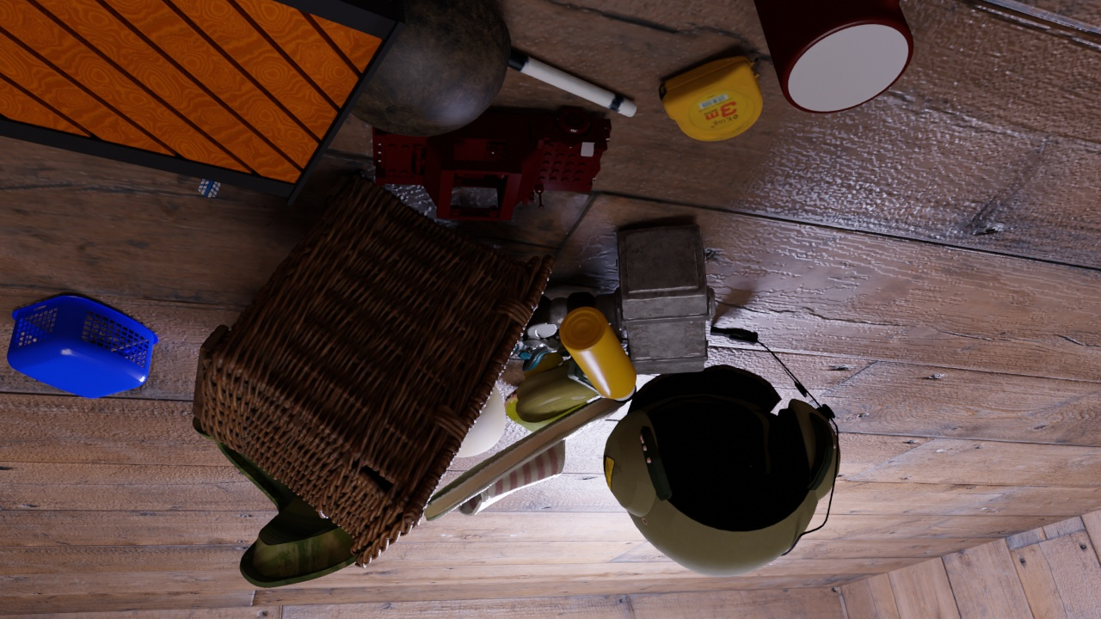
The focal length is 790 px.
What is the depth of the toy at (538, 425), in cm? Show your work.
Edges: (508, 395), (581, 407)
True size ≈ 9.6 cm
Size in the image = sqrt((581 - 508)^2 + (407 - 395)^2) = 74 px
Depth = focal length * true size / size in the image = 790 * 9.6 / 74 = 102.5 cm
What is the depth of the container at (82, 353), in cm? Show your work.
Edges: (11, 315), (151, 362)
True size ≈ 14.4 cm
Size in the image = sqrt((151 - 11)^2 + (362 - 315)^2) = 148 px
Depth = focal length * true size / size in the image = 790 * 14.4 / 148 = 76.9 cm
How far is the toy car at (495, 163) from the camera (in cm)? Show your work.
Edges: (372, 151), (608, 146)
True size ≈ 17.1 cm
Size in the image = sqrt((608 - 372)^2 + (151 - 146)^2) = 236 px
Depth = focal length * true size / size in the image = 790 * 17.1 / 236 = 57.2 cm
